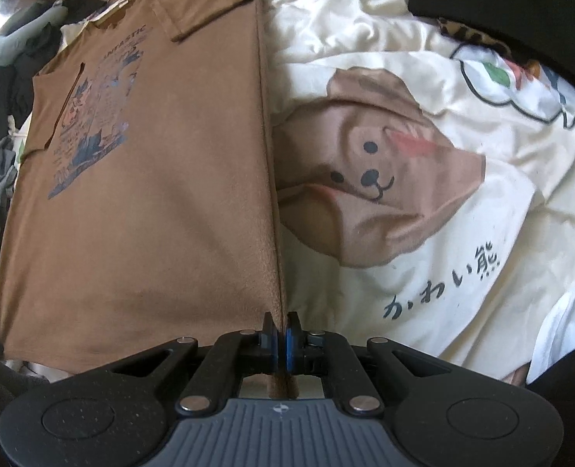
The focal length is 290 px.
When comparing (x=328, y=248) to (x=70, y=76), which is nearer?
(x=328, y=248)

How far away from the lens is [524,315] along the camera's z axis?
0.568ft

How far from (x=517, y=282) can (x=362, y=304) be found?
136 mm

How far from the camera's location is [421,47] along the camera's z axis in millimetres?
216

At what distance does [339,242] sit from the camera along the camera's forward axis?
8.85 inches

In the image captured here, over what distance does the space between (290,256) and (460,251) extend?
0.14 metres

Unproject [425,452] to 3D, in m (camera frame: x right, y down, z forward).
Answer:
(0.026, 0.041, 0.038)

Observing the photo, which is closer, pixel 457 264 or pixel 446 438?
pixel 446 438

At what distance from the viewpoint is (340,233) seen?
223 mm

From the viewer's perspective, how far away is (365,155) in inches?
9.02

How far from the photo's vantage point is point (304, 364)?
0.09m

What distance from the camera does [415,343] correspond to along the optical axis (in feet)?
0.69

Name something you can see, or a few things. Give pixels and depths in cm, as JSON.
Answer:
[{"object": "cream quilt", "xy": [460, 236], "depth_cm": 20.2}]

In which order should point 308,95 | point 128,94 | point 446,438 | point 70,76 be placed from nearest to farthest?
point 446,438 < point 308,95 < point 128,94 < point 70,76

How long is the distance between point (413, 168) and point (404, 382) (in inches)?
7.83

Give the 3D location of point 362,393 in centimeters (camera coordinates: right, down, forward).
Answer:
(1.8, 3.8, 5.9)

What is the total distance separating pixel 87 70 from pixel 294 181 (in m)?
0.49

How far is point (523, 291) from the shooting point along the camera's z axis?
0.18 m
